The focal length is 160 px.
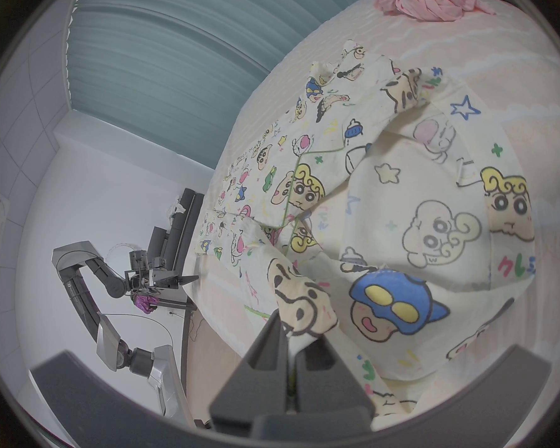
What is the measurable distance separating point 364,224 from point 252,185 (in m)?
0.26

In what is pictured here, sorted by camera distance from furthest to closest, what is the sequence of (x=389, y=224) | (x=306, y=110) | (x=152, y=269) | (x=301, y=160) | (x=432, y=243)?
(x=152, y=269) → (x=306, y=110) → (x=301, y=160) → (x=389, y=224) → (x=432, y=243)

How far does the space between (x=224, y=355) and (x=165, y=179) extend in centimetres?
212.7

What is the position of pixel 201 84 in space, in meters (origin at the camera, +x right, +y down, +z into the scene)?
(-0.741, -1.285, 1.127)

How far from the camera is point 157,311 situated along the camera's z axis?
1.70 m

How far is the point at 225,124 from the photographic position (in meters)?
1.60

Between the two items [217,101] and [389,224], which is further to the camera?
[217,101]

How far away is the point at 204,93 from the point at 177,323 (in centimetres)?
278.4

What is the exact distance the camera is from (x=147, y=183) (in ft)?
5.86

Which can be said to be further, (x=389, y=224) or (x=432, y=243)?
(x=389, y=224)

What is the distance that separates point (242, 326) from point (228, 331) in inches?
2.23

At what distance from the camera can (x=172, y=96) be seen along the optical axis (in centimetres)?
119.8

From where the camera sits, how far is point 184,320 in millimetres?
1867

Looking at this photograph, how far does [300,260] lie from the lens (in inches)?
5.65

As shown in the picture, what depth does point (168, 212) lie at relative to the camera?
1.98 meters

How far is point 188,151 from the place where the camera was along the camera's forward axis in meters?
1.98

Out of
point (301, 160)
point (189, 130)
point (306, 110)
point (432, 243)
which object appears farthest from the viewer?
point (189, 130)

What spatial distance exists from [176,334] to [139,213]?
170.7cm

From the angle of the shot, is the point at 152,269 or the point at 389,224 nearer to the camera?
the point at 389,224

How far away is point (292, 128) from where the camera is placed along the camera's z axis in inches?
10.35

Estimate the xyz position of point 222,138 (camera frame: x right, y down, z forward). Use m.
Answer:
(-0.707, -1.041, 1.792)

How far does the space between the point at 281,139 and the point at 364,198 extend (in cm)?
23.2

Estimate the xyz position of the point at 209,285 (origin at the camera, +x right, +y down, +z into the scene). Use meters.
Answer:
(-0.168, 0.144, 0.353)
